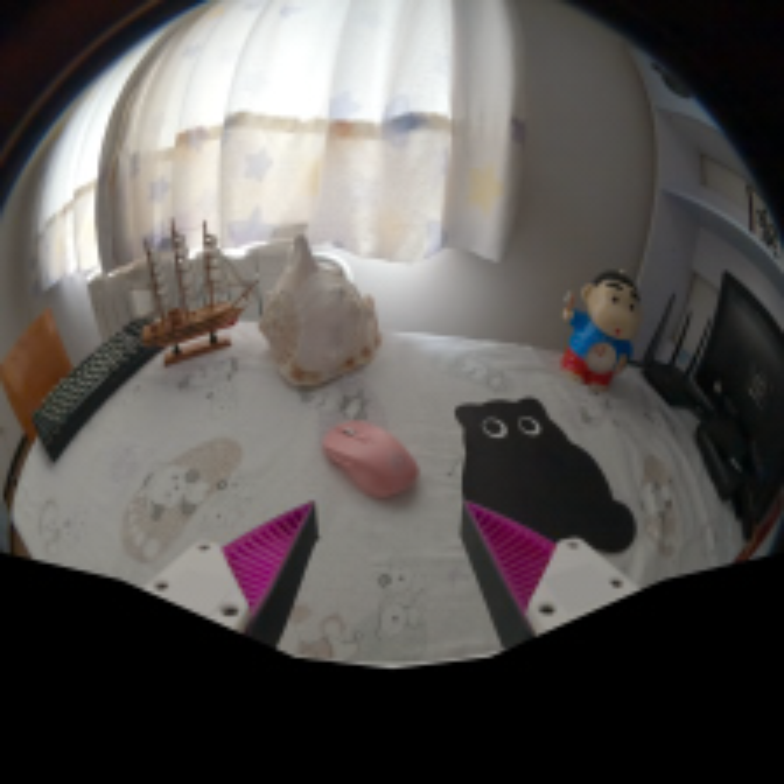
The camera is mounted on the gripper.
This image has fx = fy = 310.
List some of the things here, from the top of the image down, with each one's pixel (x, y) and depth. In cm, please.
- wooden model ship: [190, 330]; 40.9 cm
- large seashell: [320, 330]; 39.1 cm
- cartoon boy figurine: [600, 348]; 45.8 cm
- pink computer mouse: [369, 456]; 29.7 cm
- black cat-shaped mouse pad: [519, 463]; 34.9 cm

